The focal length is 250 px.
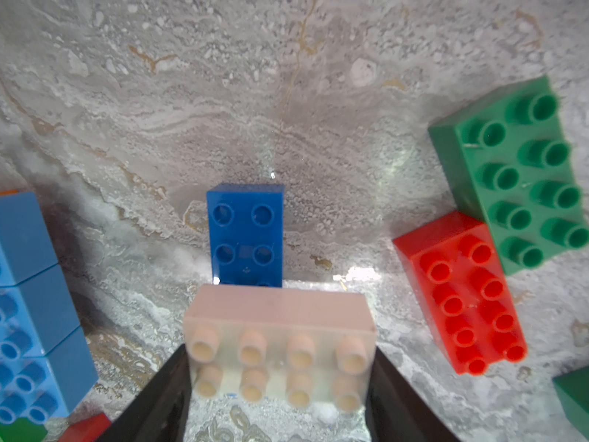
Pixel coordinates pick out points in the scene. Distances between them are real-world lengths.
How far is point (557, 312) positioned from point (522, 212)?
76 millimetres

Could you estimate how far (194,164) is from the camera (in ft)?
0.375

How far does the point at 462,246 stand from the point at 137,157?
147 mm

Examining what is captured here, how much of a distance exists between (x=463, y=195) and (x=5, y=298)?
19.0cm

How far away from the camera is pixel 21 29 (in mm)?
97

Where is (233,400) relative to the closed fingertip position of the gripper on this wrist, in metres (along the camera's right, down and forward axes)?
(-0.031, 0.056, 0.059)

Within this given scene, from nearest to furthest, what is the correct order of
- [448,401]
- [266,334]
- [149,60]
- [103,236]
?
[266,334]
[149,60]
[103,236]
[448,401]

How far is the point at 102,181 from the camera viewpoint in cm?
11.6

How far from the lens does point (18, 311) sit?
0.300 ft

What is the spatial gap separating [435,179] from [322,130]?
55 millimetres

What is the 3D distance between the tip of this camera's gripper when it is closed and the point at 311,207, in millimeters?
63

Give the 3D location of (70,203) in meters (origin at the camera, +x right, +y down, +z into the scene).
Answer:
(-0.116, -0.008, 0.119)

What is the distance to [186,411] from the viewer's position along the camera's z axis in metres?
0.086

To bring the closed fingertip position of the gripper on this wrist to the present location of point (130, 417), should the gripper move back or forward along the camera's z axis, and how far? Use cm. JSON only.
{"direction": "back", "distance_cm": 3.6}

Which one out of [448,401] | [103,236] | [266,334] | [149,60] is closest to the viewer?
[266,334]

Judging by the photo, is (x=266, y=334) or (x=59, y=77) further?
(x=59, y=77)

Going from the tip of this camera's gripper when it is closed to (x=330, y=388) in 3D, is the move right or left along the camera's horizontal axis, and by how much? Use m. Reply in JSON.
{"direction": "right", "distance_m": 0.019}

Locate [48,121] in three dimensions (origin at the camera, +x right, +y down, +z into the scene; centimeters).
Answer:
(-11.7, -4.4, 10.8)

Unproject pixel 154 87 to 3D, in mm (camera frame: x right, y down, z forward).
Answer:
(-63, -56, 105)

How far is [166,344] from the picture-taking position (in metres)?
0.143

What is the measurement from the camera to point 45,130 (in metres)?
0.109

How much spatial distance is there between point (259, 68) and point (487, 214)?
0.351ft

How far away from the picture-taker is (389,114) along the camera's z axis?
0.361ft

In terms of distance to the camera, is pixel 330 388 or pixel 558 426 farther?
pixel 558 426

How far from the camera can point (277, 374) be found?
0.086m

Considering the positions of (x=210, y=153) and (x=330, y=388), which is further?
(x=210, y=153)

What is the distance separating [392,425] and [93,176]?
6.03 inches
